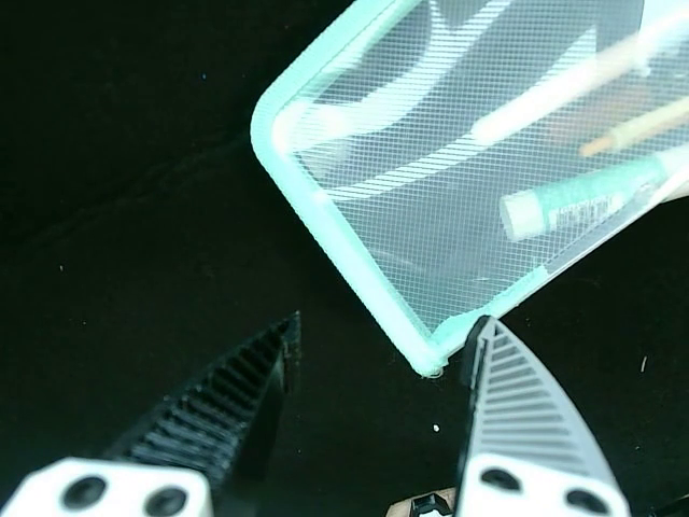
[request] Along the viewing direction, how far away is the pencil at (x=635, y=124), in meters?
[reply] 0.188 m
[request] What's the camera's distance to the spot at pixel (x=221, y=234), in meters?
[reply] 0.215 m
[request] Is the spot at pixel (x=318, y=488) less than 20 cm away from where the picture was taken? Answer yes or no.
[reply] no
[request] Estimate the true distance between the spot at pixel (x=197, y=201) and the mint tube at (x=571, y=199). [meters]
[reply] 0.154 m
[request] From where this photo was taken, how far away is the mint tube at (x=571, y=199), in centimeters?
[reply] 19.7 cm
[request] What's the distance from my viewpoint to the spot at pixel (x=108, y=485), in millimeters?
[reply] 72 mm
